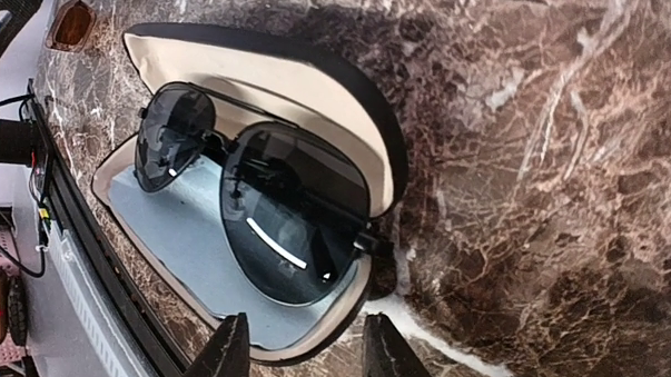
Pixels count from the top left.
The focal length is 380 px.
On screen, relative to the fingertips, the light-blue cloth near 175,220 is higher.
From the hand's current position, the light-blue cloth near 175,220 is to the left.
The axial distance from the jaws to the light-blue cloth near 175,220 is 6.6 cm.
